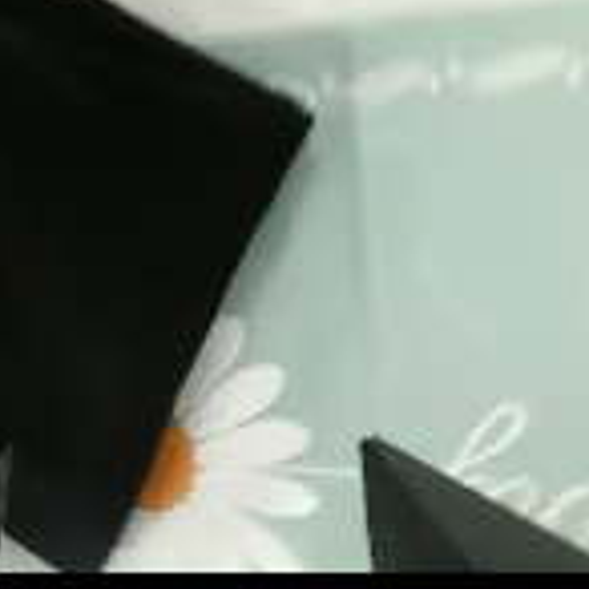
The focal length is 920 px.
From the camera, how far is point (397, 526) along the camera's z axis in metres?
0.18

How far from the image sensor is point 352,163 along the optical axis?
274mm

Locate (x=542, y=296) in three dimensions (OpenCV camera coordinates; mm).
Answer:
(67, 0, 262)

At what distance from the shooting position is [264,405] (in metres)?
0.30

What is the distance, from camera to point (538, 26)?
25.0cm

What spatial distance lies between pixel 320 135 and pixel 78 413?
5.09 inches

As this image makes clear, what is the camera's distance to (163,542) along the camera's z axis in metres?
0.33

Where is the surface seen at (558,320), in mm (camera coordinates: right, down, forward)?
(71, 7, 261)

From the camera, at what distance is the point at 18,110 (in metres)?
0.30

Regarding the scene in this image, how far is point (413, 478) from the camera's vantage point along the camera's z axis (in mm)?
175

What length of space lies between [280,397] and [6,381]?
103 millimetres

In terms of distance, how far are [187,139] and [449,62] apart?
0.263 feet

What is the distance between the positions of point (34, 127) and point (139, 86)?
0.04 m

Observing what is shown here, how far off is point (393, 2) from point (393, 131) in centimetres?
3.5

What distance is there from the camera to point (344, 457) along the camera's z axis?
291 millimetres

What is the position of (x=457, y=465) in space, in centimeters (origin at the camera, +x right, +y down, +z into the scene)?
(4.7, 5.0, 28.1)

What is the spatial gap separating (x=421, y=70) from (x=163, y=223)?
9.2 cm

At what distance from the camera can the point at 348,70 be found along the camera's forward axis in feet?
0.88
